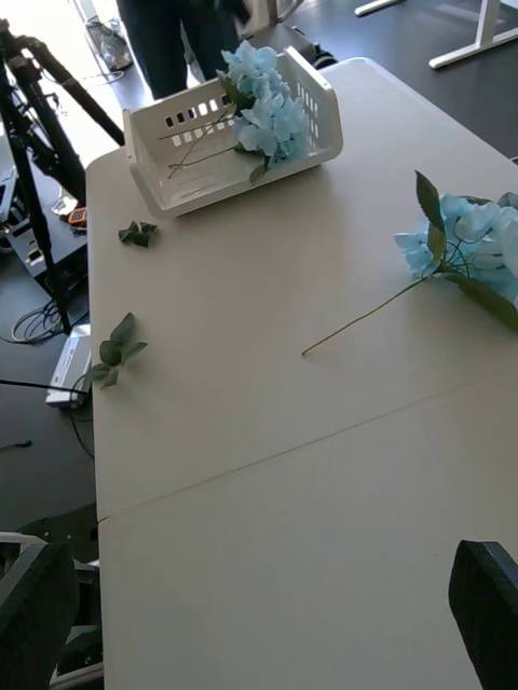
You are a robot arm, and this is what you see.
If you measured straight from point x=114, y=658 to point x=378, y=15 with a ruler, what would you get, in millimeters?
3574 mm.
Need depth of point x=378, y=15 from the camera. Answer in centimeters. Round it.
278 cm.
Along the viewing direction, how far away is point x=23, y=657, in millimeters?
84 mm.
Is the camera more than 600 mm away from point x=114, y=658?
No.
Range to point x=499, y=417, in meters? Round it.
0.45 m.
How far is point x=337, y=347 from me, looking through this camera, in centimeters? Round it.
54 cm.
